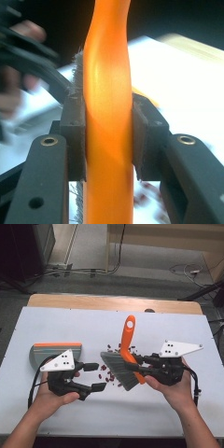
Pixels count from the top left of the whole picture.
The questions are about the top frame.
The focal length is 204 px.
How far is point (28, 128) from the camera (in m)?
0.367
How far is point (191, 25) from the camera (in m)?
1.281
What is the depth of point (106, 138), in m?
0.085
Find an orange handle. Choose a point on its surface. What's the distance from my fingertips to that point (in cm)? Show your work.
Where the fingertips would meet: pixel (106, 123), depth ≈ 11.2 cm
Orange handle: pixel (107, 70), depth ≈ 8.2 cm
Ahead = object depth - fingertip depth = 8.2 - 11.2 = -3.0 cm
Right of the fingertips ≈ -0.2 cm
Down from the fingertips ≈ -2.3 cm
Distance = √(ahead² + right² + down²) = √((-3.0)² + (-0.2)² + (-2.3)²) = 3.8 cm
